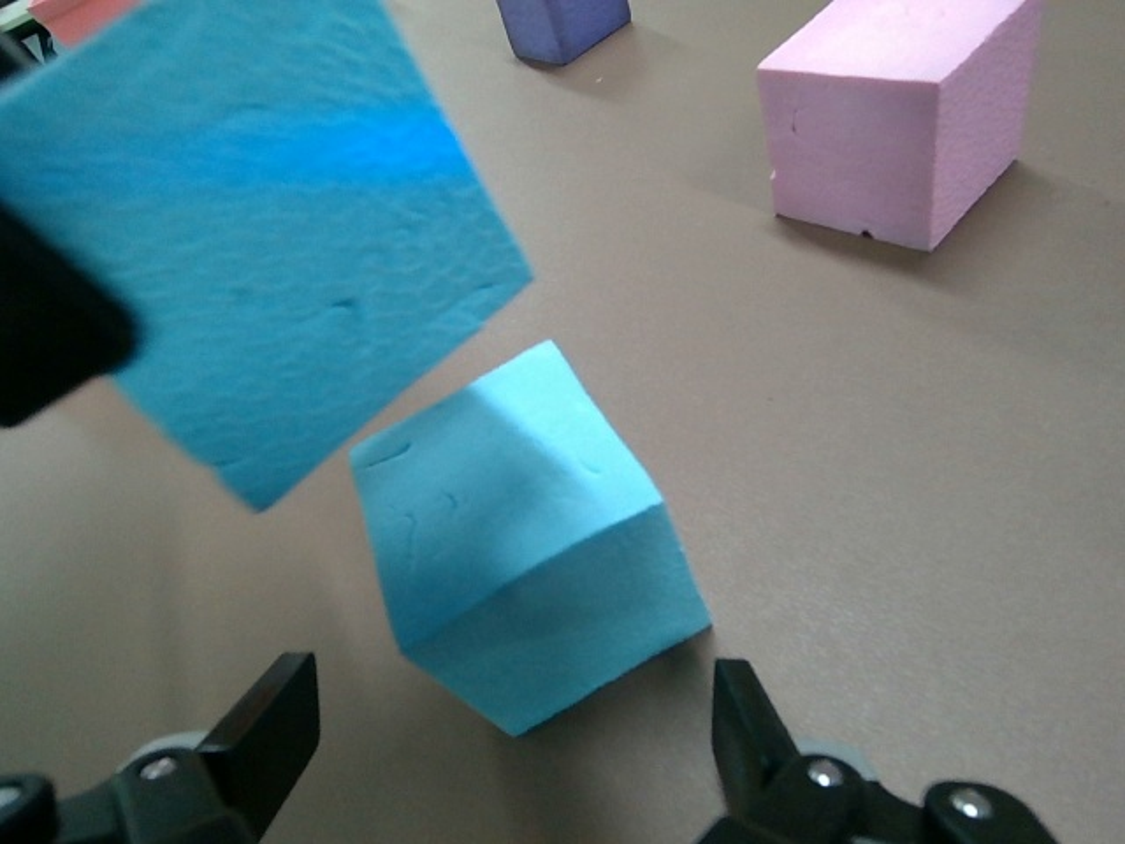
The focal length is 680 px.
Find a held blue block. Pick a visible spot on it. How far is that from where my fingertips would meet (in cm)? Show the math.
Where the fingertips would meet: at (522, 672), depth ≈ 16.4 cm
Held blue block: at (264, 231), depth ≈ 11.0 cm
Forward = object depth - fingertip depth = 11.0 - 16.4 = -5.4 cm
Right of the fingertips ≈ -3.8 cm
Down from the fingertips ≈ -9.1 cm
Distance = √(forward² + right² + down²) = √((-5.4)² + (-3.8)² + (-9.1)²) = 11.2 cm
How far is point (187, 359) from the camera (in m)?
0.112
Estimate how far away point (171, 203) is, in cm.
10.2
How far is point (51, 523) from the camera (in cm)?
29.8
